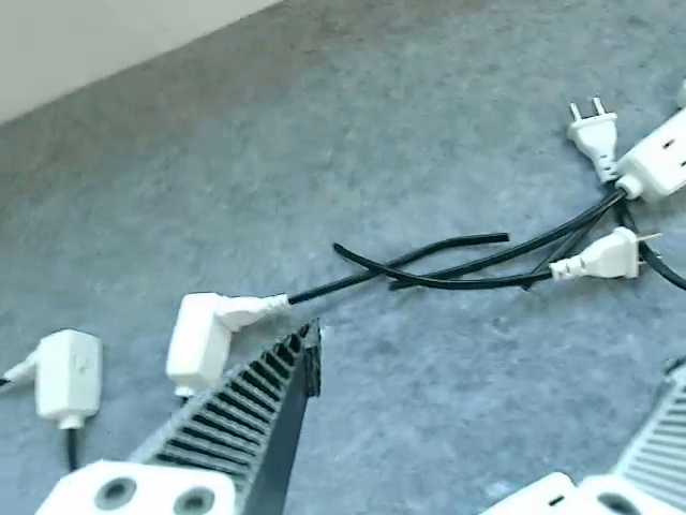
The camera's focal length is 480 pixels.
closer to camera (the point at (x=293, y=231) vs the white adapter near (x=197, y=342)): The white adapter near (x=197, y=342).
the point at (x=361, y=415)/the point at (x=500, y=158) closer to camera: The point at (x=361, y=415).
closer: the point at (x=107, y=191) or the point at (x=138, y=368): The point at (x=138, y=368).
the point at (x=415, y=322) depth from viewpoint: 26 centimetres.
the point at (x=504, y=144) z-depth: 29 centimetres.
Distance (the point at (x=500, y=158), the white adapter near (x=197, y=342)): 20 centimetres.
